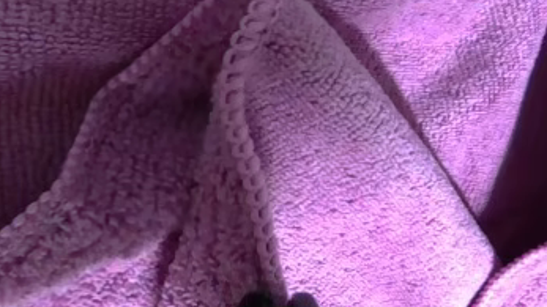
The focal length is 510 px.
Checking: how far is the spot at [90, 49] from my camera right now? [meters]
About 0.101 meters.
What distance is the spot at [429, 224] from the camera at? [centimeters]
About 15.0 centimeters.
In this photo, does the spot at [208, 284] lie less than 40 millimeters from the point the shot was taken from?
Nope.
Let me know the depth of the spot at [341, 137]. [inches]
About 4.9 inches.
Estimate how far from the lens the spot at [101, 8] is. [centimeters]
About 9.9 centimeters.
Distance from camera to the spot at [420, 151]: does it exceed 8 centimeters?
Yep.
